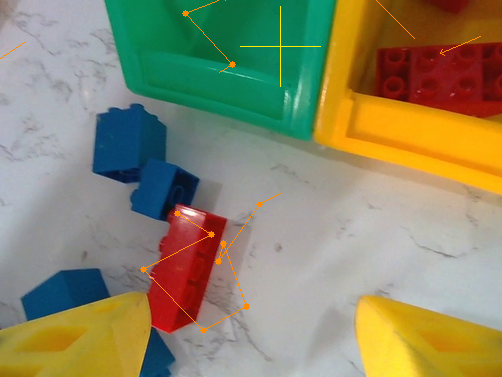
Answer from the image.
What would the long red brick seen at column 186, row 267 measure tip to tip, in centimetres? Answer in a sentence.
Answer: The overall length of the long red brick seen at column 186, row 267 works out to 6.3 cm.
